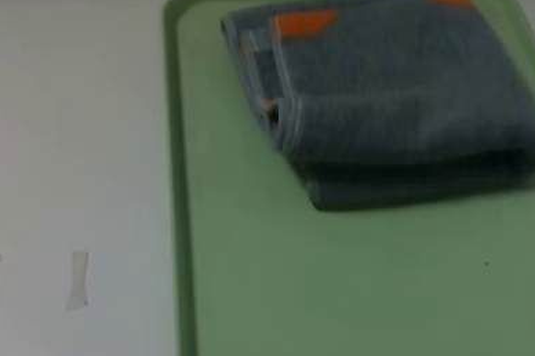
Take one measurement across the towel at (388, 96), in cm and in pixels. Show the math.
Actual size ≈ 16.9 cm
Edges: (254, 114), (520, 79)
Size in the image = sqrt((520 - 254)^2 + (114 - 79)^2) = 268 px
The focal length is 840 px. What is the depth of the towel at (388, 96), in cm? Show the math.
Distance = focal length * actual size / size in the image = 840 * 16.9 / 268 = 53.0 cm
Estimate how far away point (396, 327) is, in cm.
45.8
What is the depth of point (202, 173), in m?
0.52
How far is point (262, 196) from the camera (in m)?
0.51
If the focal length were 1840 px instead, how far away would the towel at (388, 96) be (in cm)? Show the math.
Distance = focal length * actual size / size in the image = 1840 * 16.9 / 268 = 116.0 cm
